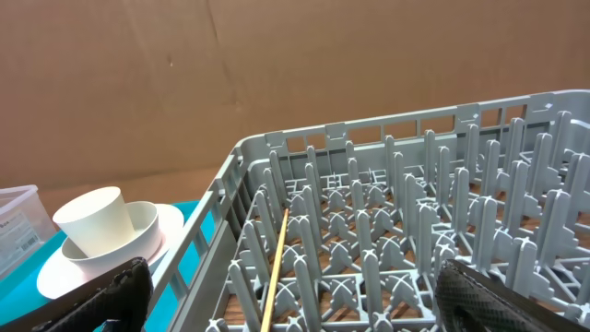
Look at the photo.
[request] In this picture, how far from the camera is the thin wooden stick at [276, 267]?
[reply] 310 mm
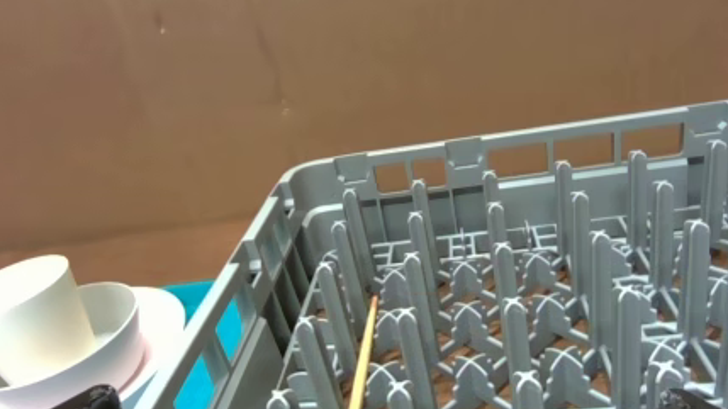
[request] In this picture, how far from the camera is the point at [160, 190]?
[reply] 666 mm
